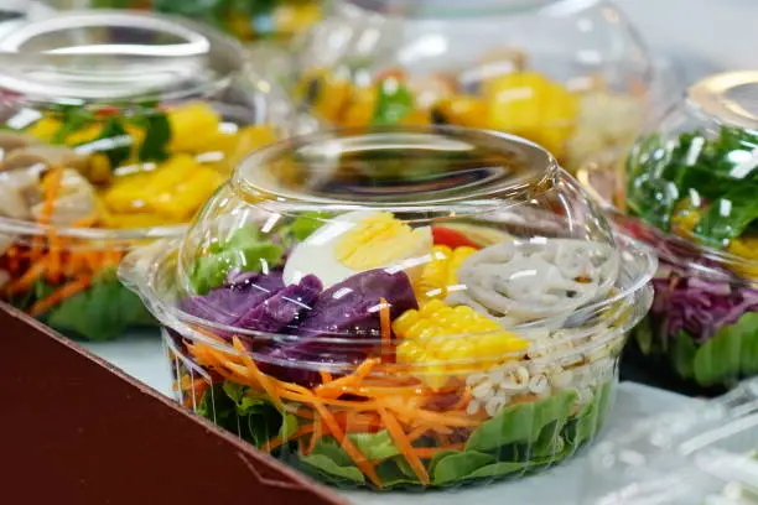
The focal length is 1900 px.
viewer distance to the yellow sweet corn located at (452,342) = 58.9 centimetres
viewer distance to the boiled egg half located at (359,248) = 61.7 centimetres
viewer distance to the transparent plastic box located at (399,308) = 60.0 centimetres
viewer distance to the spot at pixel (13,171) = 73.1 centimetres
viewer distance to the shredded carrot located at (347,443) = 59.7 centimetres
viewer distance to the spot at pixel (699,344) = 67.8 centimetres
